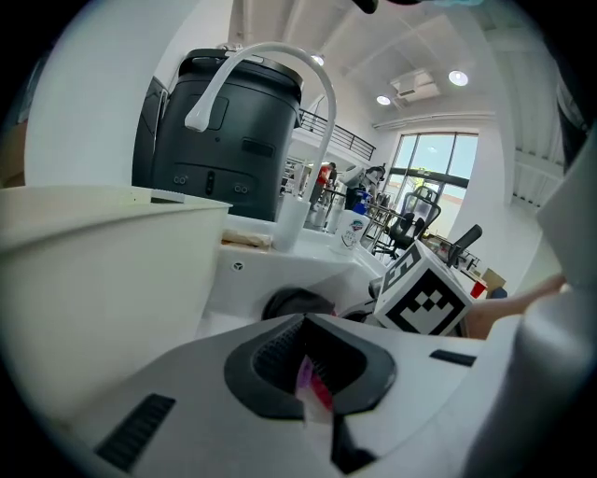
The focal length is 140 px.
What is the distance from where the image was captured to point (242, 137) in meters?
0.404

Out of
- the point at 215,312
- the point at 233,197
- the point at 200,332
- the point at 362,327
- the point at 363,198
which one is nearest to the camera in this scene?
the point at 362,327

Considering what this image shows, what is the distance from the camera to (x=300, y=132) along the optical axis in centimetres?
440.7

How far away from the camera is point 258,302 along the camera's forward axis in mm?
288

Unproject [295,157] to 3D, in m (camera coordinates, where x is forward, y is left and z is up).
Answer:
(5.428, 0.227, 3.597)

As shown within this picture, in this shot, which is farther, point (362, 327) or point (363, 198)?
point (363, 198)

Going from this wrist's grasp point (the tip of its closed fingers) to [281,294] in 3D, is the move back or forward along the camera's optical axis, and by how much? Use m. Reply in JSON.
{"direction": "forward", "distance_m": 0.182}

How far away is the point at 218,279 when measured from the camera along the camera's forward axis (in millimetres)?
245

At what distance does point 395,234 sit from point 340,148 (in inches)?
193.32

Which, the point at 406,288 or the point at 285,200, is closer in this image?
the point at 406,288

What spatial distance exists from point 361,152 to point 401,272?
675.4 centimetres

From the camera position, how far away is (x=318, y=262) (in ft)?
1.017

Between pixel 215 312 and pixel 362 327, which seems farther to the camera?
pixel 215 312

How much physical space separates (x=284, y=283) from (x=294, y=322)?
0.698 ft

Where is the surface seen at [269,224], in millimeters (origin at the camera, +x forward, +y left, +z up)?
(337, 77, 43)

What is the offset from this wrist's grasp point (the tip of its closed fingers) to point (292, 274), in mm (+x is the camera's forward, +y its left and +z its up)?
(188, 26, -15)

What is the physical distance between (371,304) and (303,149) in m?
6.205

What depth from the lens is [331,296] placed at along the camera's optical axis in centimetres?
34.7

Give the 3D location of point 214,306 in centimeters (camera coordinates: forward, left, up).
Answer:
(25.0, 17.9, -13.4)

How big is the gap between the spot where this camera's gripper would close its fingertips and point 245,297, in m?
0.216

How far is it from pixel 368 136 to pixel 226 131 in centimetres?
676.1

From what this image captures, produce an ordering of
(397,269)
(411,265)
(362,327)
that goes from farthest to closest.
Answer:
(397,269) > (411,265) > (362,327)

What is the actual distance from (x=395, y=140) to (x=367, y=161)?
1.481 metres

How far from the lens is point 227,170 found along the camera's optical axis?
0.437 m

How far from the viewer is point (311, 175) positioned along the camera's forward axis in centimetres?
24.9

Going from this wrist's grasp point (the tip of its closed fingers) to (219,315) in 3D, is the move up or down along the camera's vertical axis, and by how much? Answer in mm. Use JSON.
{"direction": "down", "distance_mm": 99}

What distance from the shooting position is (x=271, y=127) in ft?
1.403
